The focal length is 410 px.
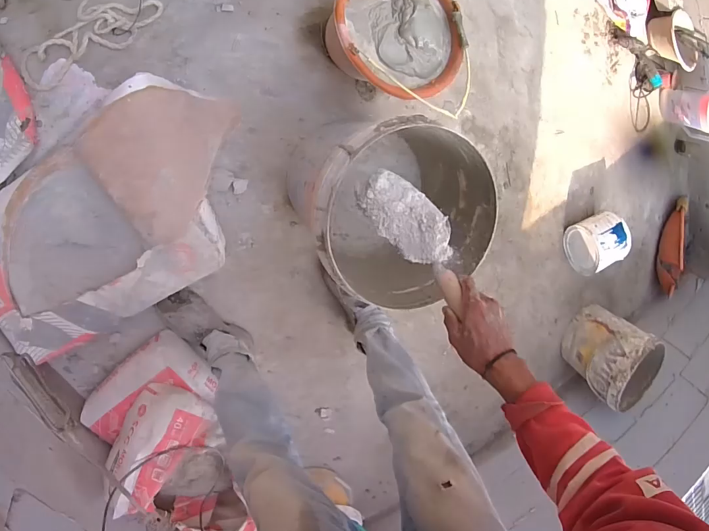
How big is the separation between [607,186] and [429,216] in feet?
3.65

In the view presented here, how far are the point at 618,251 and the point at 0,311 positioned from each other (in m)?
1.74

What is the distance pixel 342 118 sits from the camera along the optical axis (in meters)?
0.86

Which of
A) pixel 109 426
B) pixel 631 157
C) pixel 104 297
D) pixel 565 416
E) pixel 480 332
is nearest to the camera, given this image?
pixel 565 416

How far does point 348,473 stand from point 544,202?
1160 millimetres

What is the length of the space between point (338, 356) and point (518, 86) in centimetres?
92.5

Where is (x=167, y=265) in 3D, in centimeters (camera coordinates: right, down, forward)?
(-36.3, -0.2, 73.1)

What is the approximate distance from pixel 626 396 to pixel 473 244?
47.79 inches

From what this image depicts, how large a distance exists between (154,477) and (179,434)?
0.12 meters

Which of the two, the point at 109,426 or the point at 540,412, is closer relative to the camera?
the point at 540,412

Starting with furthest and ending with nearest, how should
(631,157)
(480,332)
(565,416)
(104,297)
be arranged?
(631,157) > (104,297) > (480,332) > (565,416)

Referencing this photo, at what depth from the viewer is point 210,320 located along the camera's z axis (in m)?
0.88

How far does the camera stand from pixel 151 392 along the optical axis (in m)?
0.79

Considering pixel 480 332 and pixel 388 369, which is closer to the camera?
pixel 480 332

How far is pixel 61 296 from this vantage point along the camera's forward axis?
27.56 inches

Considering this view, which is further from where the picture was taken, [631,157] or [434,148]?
[631,157]

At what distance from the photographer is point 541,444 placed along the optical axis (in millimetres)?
411

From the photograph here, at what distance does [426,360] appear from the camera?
4.086 ft

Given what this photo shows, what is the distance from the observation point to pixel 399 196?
599 millimetres

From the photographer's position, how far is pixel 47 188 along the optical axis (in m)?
0.61

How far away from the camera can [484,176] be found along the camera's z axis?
2.109 ft

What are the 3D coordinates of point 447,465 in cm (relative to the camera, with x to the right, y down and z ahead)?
(15.2, 31.0, 56.8)

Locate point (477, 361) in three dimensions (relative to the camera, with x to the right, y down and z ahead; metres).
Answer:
(0.164, 0.125, 0.509)
